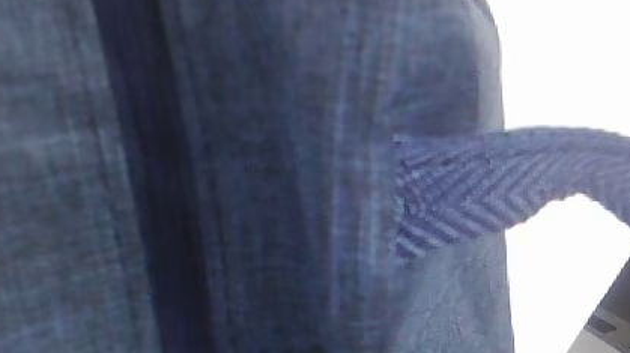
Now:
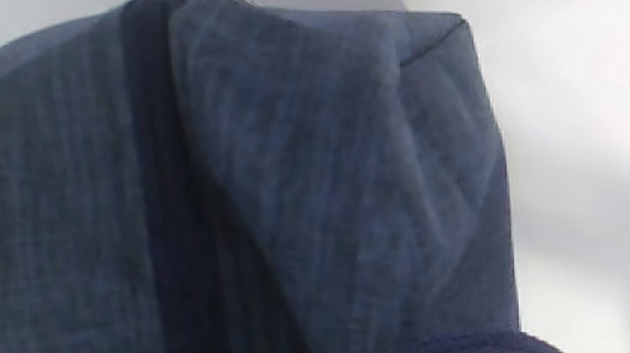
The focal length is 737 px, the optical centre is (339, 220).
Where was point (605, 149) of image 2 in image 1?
[565, 53]
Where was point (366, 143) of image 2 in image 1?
out of view
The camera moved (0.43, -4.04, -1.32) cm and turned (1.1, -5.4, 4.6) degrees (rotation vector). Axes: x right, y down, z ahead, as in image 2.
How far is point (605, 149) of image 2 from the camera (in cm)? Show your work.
Match in image 1: (565, 53)
Lens distortion: small
Corrected for the turn = (565, 53) rotated by (-1.1, 5.4, -4.6) degrees = (628, 42)
Disparity in y = 42 − 149 = -107 px
Pixels from centre = 42 − 220 = -178 px
Depth = (focal length × move down − pixels from centre × move ahead) ÷ disparity = (737 × (-4.04) − (-178) × (-1.32)) ÷ (-107) = (-2977.48 − 234.96) ÷ (-107) = -3212.44 ÷ (-107) = 30.0 cm
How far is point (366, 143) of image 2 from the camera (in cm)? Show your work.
Match in image 1: out of view, so can't triangulate
Depth ≈ 12.9 cm
